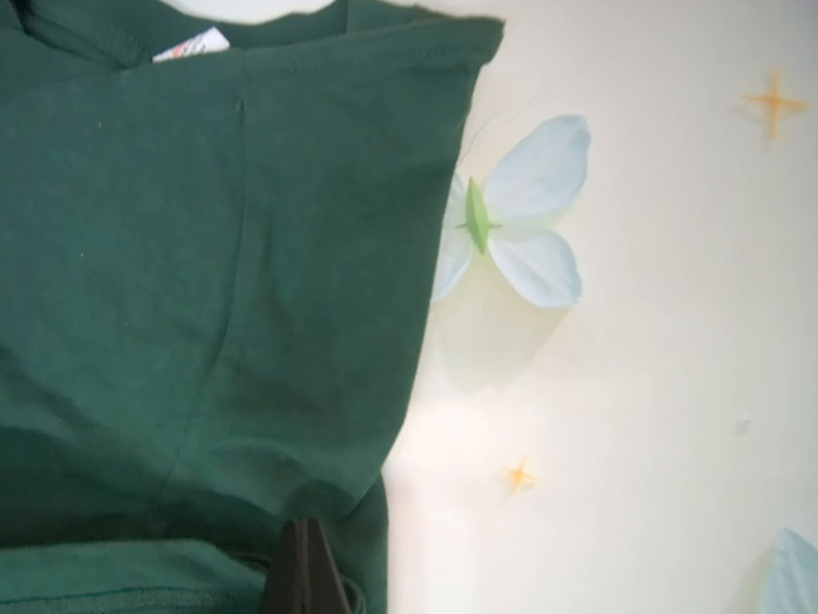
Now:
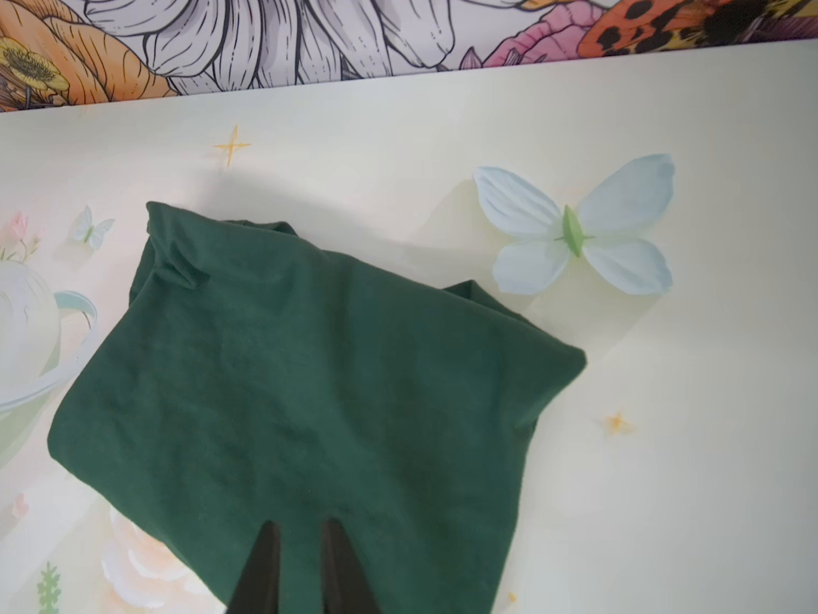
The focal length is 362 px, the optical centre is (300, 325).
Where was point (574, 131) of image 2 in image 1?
[482, 69]
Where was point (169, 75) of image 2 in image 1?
out of view
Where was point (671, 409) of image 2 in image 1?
[573, 453]
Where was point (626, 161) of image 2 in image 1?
[540, 121]
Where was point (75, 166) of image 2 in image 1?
out of view
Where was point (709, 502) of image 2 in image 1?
[604, 561]
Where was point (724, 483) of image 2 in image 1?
[619, 536]
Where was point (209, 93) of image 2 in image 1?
out of view
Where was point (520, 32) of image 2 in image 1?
out of view
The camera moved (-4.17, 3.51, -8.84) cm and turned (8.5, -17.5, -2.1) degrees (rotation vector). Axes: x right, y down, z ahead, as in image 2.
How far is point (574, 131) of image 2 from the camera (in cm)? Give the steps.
In image 1: (482, 69)
Lens distortion: small, but non-square pixels can throw off triangulation
Estimated depth ~ 23.7 cm
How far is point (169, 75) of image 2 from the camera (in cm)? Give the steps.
In image 1: out of view, so can't triangulate
Estimated depth ~ 32.8 cm
